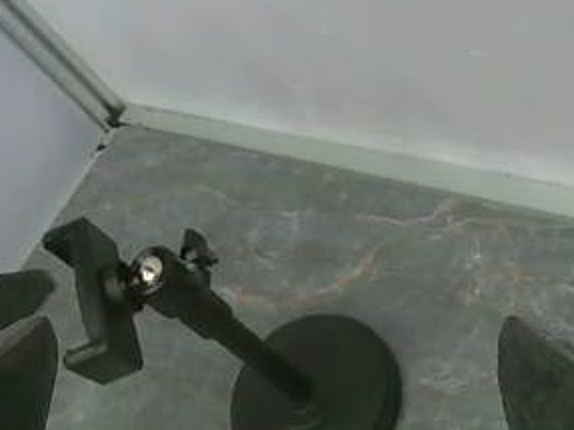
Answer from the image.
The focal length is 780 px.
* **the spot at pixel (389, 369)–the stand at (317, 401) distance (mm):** 47
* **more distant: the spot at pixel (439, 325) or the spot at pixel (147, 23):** spot at pixel (147, 23)
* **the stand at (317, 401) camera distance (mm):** 468
